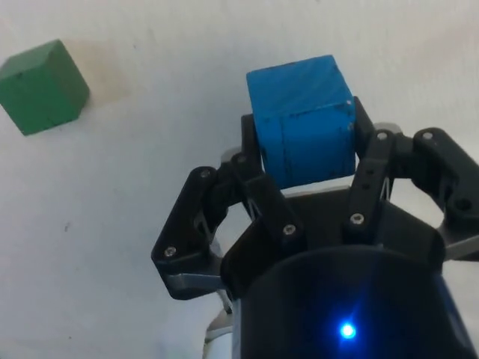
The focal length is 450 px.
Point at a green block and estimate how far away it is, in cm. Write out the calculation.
Position in the image: (43, 89)
Opposite edges: (26, 50), (55, 125)
Apparent size = sqrt((55 - 26)^2 + (125 - 50)^2) = 80 px
True size: about 6.6 cm
Distance = focal length * true size / apparent size = 450 * 6.6 / 80 = 37.1 cm
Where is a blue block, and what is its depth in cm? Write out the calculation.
Position in the image: (300, 134)
Opposite edges: (256, 131), (354, 112)
Apparent size = sqrt((354 - 256)^2 + (131 - 112)^2) = 100 px
True size: about 4.1 cm
Distance = focal length * true size / apparent size = 450 * 4.1 / 100 = 18.4 cm
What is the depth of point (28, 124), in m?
0.36
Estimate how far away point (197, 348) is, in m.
0.66
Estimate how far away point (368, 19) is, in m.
0.37
